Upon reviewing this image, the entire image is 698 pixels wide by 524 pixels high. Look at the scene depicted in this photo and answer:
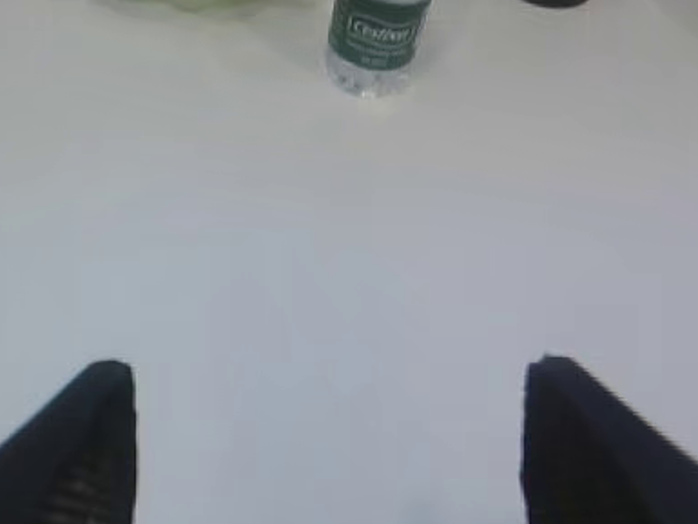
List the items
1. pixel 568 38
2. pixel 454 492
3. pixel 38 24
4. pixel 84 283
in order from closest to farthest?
pixel 454 492 → pixel 84 283 → pixel 38 24 → pixel 568 38

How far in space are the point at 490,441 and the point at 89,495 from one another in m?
0.36

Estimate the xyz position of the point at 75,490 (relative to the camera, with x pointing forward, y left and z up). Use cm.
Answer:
(9.6, 2.9, -2.4)

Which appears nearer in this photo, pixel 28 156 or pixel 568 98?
pixel 28 156

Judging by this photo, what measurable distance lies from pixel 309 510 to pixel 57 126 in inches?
10.73

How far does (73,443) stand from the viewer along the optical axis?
9.5 centimetres

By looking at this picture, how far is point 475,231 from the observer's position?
1.722 feet

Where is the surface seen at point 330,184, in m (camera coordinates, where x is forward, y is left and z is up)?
(0.529, 0.011, 0.047)

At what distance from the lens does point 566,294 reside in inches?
19.92

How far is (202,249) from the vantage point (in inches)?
18.99

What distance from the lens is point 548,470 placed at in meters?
0.11

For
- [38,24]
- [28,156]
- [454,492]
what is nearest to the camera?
[454,492]

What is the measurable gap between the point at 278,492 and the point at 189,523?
0.04 metres

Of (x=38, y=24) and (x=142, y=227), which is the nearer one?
(x=142, y=227)

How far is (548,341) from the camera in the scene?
0.48 m

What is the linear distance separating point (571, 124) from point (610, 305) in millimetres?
150

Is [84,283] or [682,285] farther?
[682,285]

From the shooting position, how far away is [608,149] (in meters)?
0.59

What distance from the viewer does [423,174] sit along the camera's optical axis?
1.794 feet

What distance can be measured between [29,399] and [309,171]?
208 millimetres

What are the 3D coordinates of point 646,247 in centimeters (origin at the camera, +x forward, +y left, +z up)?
(54.0, -17.6, 0.9)

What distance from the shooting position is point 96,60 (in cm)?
56.4

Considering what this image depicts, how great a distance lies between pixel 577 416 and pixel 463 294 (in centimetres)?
39.4
